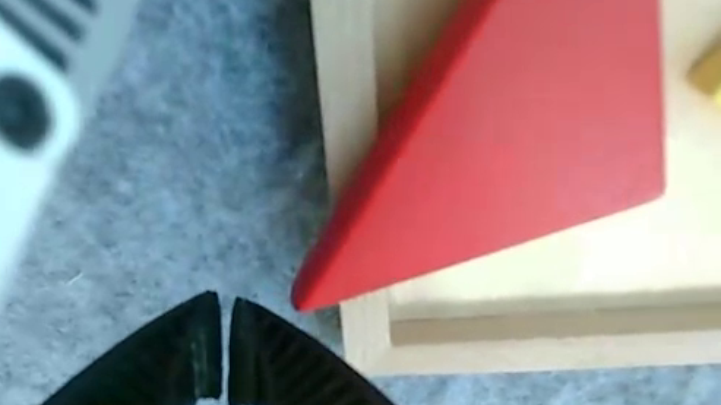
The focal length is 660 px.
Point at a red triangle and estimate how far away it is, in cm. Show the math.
Location: (524, 135)
Opposite edges: (433, 48), (662, 188)
Size in pixels = √((662 − 433)² + (188 − 48)²) = 268 px
Real size ≈ 4.9 cm
Depth = focal length × real size ÷ size in pixels = 660 × 4.9 ÷ 268 = 12.1 cm
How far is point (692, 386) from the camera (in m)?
0.15
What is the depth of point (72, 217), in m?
0.14
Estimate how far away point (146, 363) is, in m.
0.10
